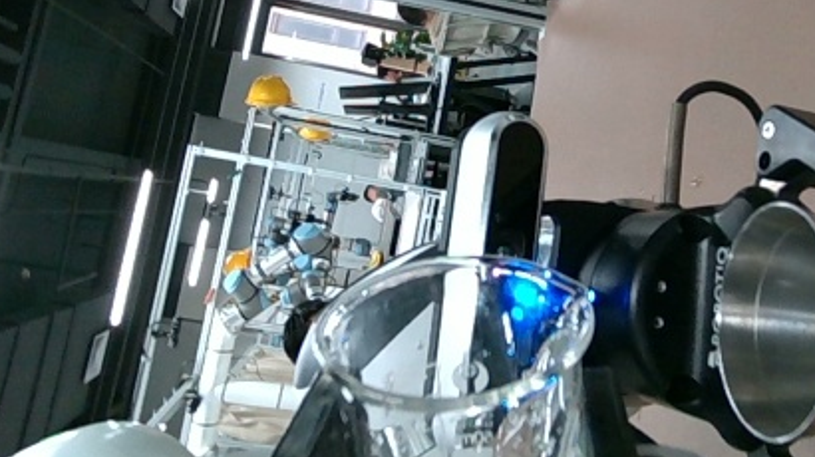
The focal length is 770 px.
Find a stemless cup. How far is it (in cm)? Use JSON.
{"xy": [450, 356], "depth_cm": 16.8}
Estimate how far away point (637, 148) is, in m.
0.84
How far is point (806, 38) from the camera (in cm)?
53.3
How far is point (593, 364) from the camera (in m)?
0.29
